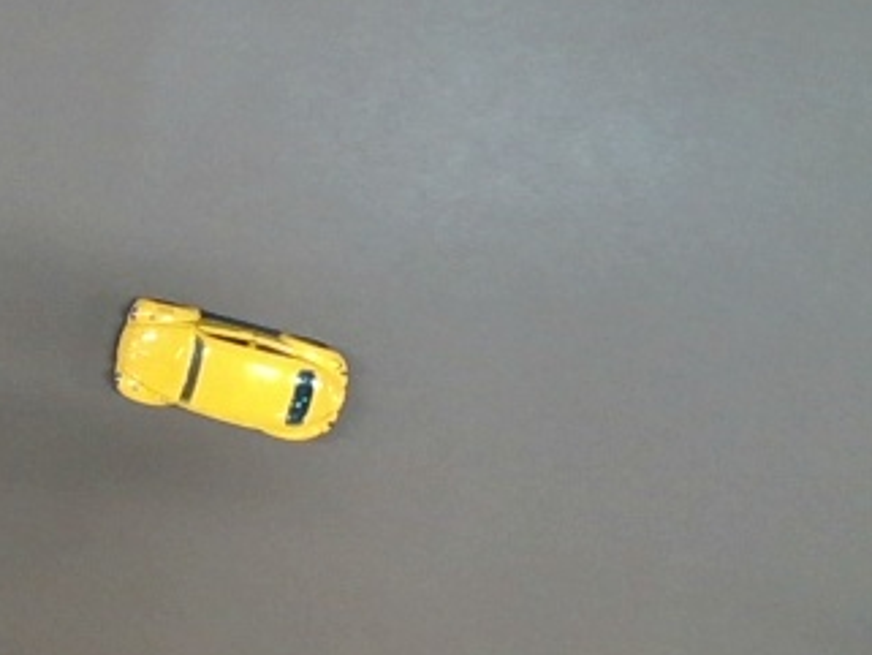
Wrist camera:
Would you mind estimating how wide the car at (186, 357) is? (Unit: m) That'd be about 0.044m.
